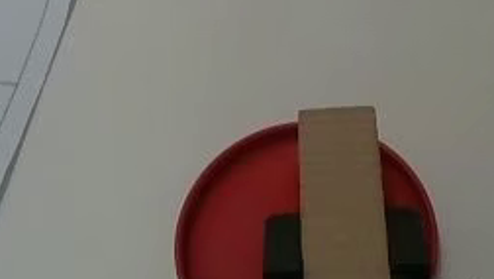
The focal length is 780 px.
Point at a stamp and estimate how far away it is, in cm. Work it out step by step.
Location: (340, 177)
Edge pixels: (300, 225), (384, 221)
Apparent size = sqrt((384 - 300)^2 + (225 - 221)^2) = 84 px
Actual size ≈ 1.8 cm
Depth = focal length * actual size / apparent size = 780 * 1.8 / 84 = 16.7 cm
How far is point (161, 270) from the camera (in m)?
0.198
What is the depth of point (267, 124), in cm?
22.3
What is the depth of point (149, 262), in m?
0.200
